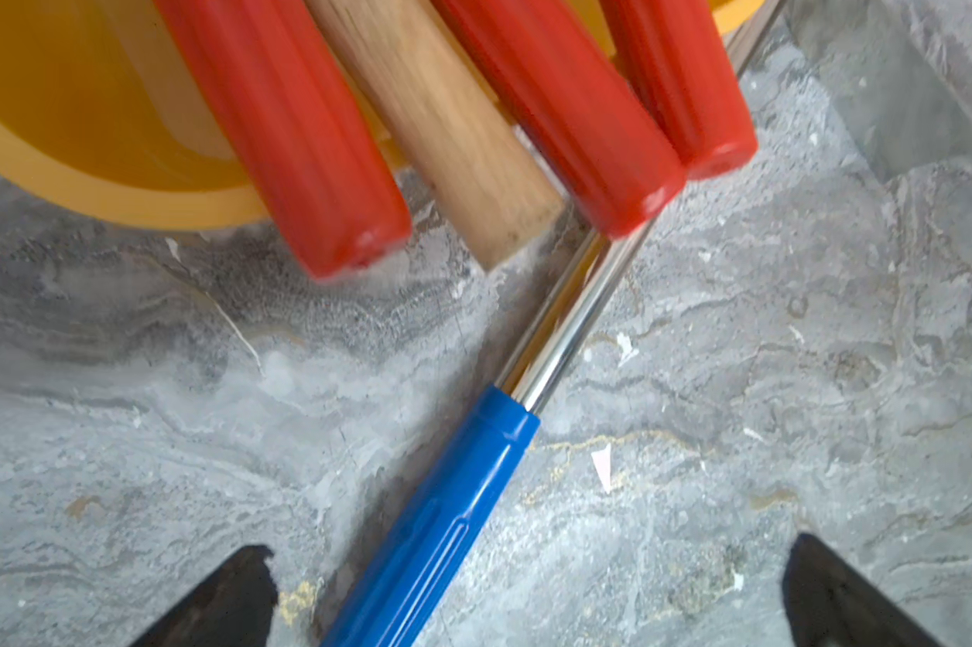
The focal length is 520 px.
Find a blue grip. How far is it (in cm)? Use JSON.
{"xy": [398, 591], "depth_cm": 17.2}
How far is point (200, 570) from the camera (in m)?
0.174
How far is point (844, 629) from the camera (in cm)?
7.6
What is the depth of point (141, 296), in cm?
17.2
